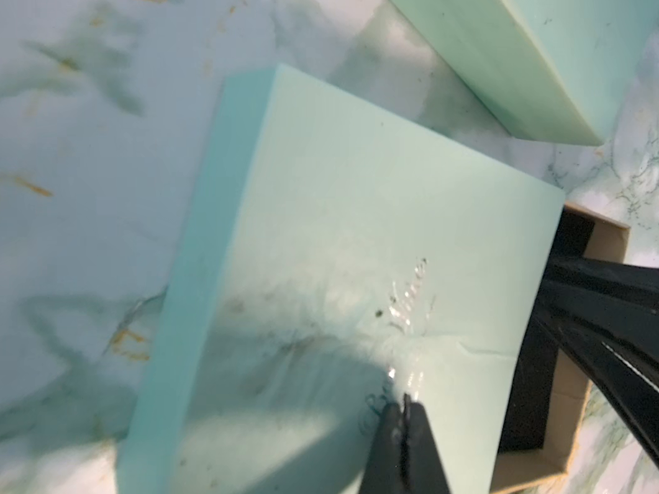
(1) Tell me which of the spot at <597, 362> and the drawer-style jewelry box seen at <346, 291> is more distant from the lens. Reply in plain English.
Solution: When the spot at <597, 362> and the drawer-style jewelry box seen at <346, 291> are compared by camera distance, the farther is the spot at <597, 362>.
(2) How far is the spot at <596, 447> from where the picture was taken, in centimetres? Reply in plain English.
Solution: The distance between the lens and the spot at <596, 447> is 23.2 centimetres.
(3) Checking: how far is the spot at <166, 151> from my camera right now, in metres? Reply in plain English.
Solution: The z-distance from the camera to the spot at <166, 151> is 0.099 metres.
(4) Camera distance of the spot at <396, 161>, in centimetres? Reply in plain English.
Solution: The camera is separated from the spot at <396, 161> by 8.5 centimetres.
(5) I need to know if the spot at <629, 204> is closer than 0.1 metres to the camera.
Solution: No
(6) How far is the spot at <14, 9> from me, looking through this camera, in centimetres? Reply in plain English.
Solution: The spot at <14, 9> sits 8.2 centimetres from the camera.
